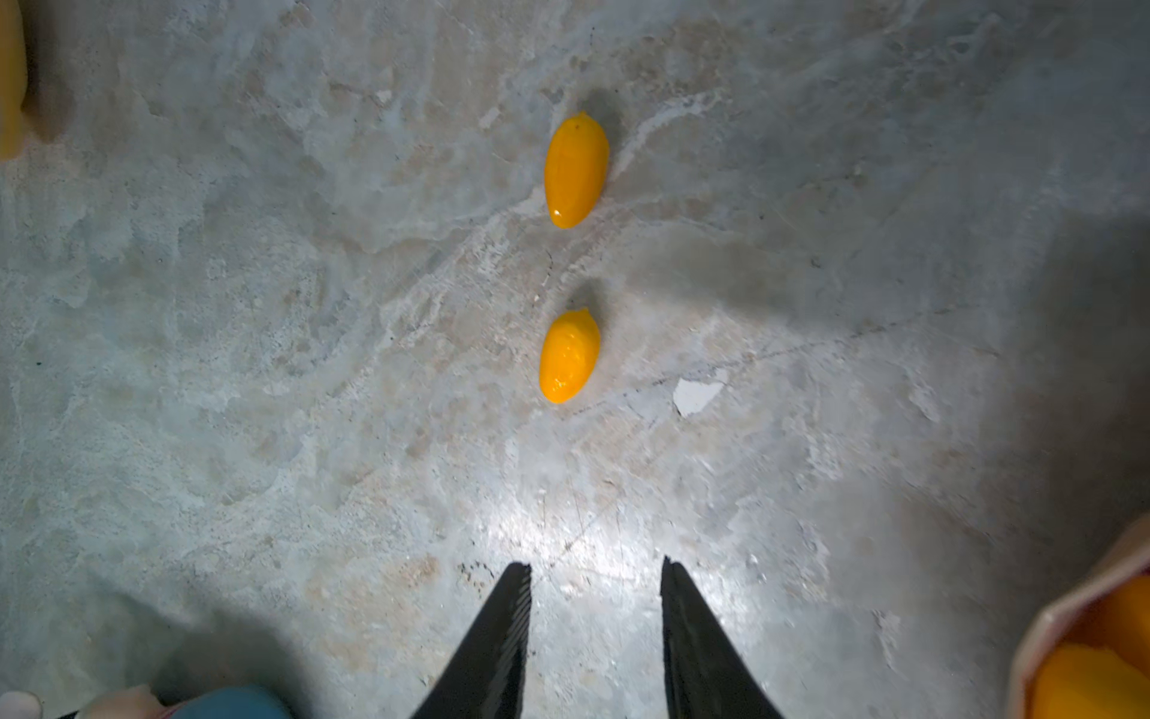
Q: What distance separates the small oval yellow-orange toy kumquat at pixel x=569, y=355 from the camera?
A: 15.9 centimeters
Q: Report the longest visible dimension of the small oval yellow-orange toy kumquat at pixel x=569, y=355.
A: 3.8 centimeters
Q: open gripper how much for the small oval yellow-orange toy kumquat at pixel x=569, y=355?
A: 2.2 centimeters
